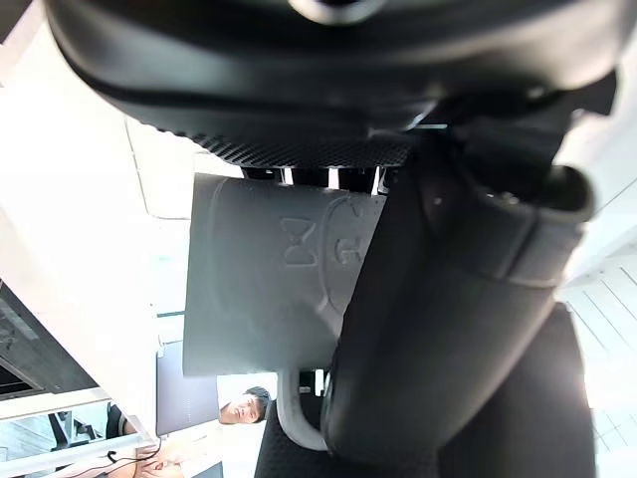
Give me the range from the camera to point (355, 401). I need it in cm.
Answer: Around 6.4 centimeters.
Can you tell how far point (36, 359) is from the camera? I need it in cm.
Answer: Around 46.2 centimeters.
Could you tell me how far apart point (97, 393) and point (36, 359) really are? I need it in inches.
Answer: Around 8.6 inches.
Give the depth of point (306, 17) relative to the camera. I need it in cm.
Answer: Around 3.9 centimeters.
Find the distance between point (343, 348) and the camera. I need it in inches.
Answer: Around 2.6 inches.
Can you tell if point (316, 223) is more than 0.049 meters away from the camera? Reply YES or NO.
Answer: YES.
